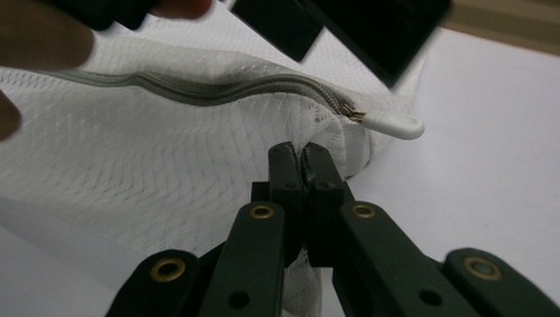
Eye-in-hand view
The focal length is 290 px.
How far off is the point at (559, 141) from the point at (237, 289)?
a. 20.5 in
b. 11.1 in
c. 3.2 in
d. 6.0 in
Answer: b. 11.1 in
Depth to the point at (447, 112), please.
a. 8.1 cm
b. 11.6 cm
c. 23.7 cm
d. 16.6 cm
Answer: c. 23.7 cm
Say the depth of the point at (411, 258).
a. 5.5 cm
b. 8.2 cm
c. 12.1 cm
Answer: a. 5.5 cm
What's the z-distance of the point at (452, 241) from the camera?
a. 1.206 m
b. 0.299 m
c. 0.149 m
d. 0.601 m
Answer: c. 0.149 m
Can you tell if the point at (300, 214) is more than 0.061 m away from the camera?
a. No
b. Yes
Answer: b. Yes
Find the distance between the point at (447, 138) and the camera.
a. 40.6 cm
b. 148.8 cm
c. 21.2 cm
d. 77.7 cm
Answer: c. 21.2 cm
